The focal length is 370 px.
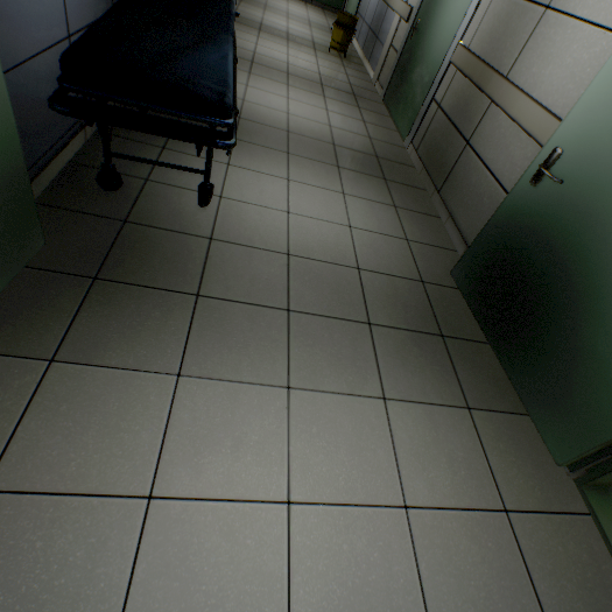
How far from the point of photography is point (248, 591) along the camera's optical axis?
123 centimetres

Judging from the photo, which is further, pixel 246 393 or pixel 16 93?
pixel 16 93

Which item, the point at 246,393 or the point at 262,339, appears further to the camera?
the point at 262,339

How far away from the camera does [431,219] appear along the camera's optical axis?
134 inches

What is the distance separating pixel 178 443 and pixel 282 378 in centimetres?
54

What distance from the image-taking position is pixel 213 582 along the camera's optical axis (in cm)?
122

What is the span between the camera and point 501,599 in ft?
4.66

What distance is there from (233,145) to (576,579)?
2.50 meters

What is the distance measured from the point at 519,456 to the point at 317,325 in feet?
4.04

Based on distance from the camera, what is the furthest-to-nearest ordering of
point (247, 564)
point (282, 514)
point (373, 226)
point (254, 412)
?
point (373, 226) > point (254, 412) > point (282, 514) > point (247, 564)

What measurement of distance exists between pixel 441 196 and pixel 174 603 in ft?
11.7

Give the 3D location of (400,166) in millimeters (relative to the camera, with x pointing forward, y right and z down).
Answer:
(4070, 1044, -1546)

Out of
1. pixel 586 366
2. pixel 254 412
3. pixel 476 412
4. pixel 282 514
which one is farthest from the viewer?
pixel 476 412

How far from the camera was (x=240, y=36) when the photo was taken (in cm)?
580

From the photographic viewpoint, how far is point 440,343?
90.4 inches

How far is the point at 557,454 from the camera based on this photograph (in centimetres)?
187

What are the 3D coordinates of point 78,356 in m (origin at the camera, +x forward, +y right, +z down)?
(1.60, -0.96, 0.21)

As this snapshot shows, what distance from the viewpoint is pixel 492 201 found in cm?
284

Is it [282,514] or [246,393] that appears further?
[246,393]

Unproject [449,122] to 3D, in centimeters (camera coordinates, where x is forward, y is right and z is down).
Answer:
(365, 142, -182)

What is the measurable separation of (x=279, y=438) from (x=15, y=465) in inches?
36.3

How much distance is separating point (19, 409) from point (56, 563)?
0.56 metres

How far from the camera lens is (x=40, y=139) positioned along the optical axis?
2128 mm
